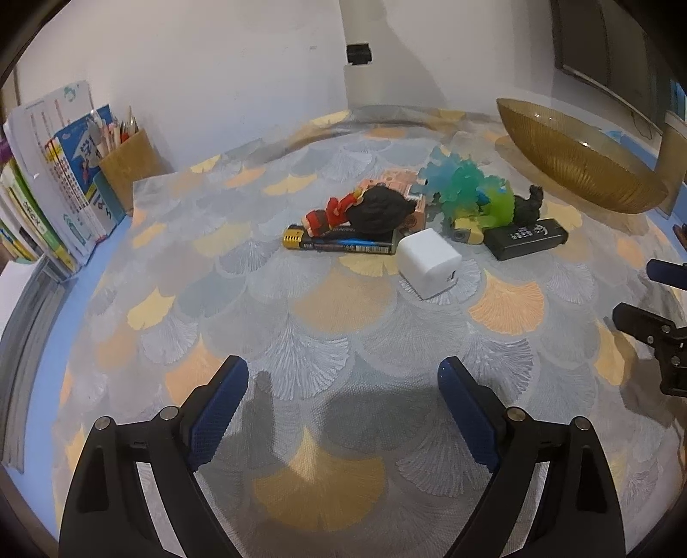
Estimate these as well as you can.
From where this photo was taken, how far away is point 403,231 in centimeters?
18.5cm
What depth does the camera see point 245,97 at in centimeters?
31.5cm
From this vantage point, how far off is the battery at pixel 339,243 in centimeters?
17.8cm
